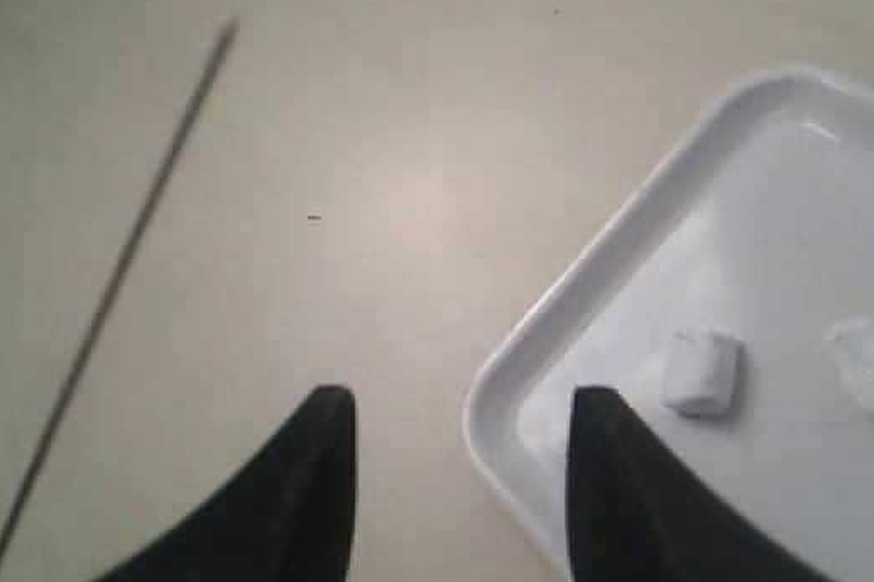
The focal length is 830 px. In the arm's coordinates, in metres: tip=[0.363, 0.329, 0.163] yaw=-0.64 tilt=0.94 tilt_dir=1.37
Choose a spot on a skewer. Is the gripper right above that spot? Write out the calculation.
Skewer: pixel (98, 327)
Going straight down, the gripper lands at: (741, 553)
Offset right in the picture ≈ -0.315 m
Offset up in the picture ≈ 0.123 m
Picture right, in the arm's axes = (cos(yaw), sin(yaw)) = (cos(-0.64), sin(-0.64)) = (0.802, -0.597)
Picture up, in the arm's axes = (-sin(yaw), cos(yaw)) = (0.597, 0.802)
Move = offset right * picture right + offset up * picture up = -0.315 * (0.802, -0.597) + 0.123 * (0.597, 0.802) = (-0.179, 0.287) m
Target = tip + move = (0.363, 0.329) + (-0.179, 0.287) = (0.184, 0.616) m
Distance to move = sqrt((-0.179)^2 + 0.287^2) = 0.338 m
Lined up (within 0.02 m)? 0.338 >= 0.02, so no
